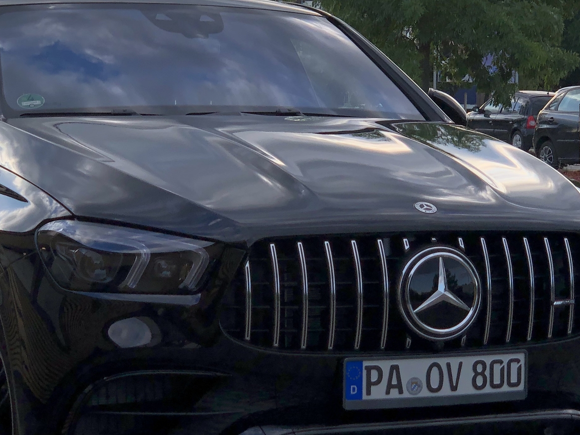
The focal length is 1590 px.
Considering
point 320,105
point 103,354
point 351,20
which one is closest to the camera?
point 103,354

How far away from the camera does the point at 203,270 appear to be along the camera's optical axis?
394 cm

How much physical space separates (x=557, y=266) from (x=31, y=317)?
1390mm

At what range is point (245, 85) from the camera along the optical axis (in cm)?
535

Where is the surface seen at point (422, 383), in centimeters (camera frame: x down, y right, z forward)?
(42, 34, 400)

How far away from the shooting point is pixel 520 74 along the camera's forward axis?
2747cm

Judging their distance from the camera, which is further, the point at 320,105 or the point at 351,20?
the point at 351,20

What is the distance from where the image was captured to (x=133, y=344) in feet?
12.8

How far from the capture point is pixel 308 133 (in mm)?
4808

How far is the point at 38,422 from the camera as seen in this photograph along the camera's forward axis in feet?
13.2

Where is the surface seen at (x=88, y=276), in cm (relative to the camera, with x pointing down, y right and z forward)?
(15, -51, 400)

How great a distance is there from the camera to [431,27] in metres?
26.6

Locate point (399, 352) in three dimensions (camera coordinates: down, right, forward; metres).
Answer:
(0.34, 0.28, 4.00)

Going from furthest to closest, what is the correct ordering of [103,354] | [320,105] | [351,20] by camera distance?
[351,20] > [320,105] > [103,354]

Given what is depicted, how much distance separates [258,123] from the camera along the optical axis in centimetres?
495

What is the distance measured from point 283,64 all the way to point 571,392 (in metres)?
1.82

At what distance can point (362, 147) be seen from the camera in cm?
467

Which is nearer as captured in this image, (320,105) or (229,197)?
(229,197)

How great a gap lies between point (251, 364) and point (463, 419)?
22.7 inches

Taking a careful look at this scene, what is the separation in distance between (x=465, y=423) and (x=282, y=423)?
0.48 meters

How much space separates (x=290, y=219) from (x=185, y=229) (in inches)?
10.4

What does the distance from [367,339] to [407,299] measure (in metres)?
0.14

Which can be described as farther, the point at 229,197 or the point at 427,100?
the point at 427,100
